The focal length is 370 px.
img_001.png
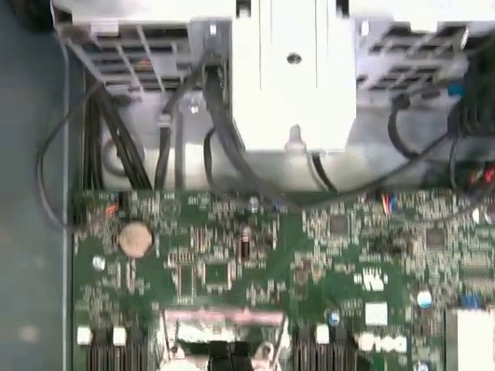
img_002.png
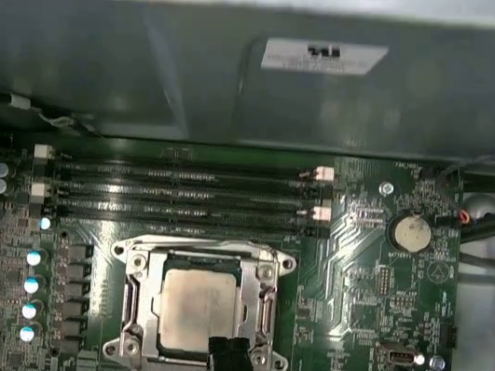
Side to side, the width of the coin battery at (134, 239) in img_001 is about 2.2 centimeters.
